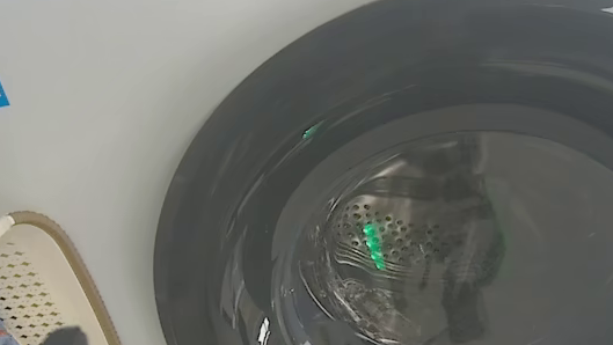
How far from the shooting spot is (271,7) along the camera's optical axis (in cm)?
37.7

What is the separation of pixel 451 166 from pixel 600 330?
18.6 cm

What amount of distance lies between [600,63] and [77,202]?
383 millimetres

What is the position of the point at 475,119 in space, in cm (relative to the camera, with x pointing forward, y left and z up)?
(40.7, -10.9, 3.3)

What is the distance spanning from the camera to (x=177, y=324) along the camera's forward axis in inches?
18.04

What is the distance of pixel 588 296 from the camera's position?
480mm

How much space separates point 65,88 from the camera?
419 millimetres

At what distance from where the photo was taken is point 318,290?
0.516 m

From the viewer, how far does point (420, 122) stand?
40.1cm

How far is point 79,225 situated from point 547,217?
0.376 metres

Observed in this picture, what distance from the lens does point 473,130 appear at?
41.5cm

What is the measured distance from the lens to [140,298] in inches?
19.80

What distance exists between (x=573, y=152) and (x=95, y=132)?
33.9 centimetres

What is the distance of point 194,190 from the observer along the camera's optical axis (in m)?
0.405

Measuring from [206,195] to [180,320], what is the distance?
0.122 m

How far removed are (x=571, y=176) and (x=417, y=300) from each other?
0.169 meters

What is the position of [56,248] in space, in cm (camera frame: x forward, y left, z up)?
(47.3, 22.1, -6.7)

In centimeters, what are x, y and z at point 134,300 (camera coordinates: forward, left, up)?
(50.5, 15.9, -11.9)
